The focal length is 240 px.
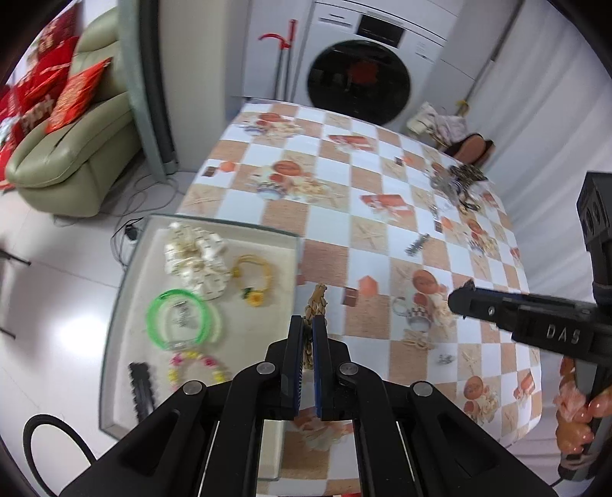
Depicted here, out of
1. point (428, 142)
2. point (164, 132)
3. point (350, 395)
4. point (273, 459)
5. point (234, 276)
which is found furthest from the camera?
point (428, 142)

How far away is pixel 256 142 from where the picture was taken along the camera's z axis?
41.0 cm

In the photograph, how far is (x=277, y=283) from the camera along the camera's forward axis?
11.53 inches

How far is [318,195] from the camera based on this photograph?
1.237 ft

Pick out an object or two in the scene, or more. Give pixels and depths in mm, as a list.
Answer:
- tray [126,275]: 224 mm

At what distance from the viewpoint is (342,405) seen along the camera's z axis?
6.6cm

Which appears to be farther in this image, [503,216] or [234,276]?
[503,216]

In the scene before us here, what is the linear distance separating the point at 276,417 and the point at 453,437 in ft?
0.193

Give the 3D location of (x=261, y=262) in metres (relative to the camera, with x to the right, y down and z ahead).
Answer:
(-0.061, 0.001, 0.298)

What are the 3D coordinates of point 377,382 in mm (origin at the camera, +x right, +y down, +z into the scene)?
(23, 41, 70)

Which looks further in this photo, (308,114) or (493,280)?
(308,114)

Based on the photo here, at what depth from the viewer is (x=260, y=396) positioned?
0.068 meters

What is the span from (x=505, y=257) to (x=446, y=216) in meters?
0.208

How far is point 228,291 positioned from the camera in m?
0.273

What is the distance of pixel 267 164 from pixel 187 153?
33.36 inches

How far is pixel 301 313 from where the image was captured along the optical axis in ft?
0.935

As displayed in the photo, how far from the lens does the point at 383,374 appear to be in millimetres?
267

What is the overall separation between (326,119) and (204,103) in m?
0.596
